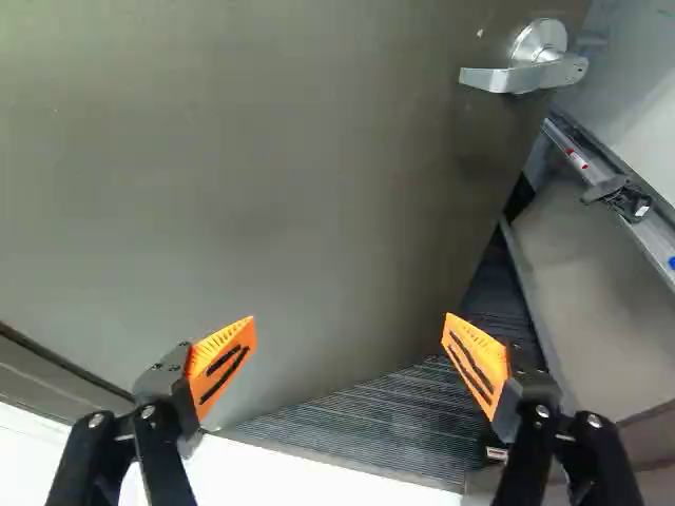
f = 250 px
What is the depth value of the spot at column 299, row 454?
785 millimeters

What is the depth value of the spot at column 177, row 439?
103 millimeters

What is the depth value of the spot at column 394, row 486?
722 millimeters

What is the depth value of the spot at column 214, row 480?
755 millimeters

What is the depth value of the spot at column 304, row 482?
742 millimeters

What is the depth value of the spot at column 314, row 472?
754 millimeters

What's the depth of the spot at column 597, row 182 in this frame?
670 millimeters

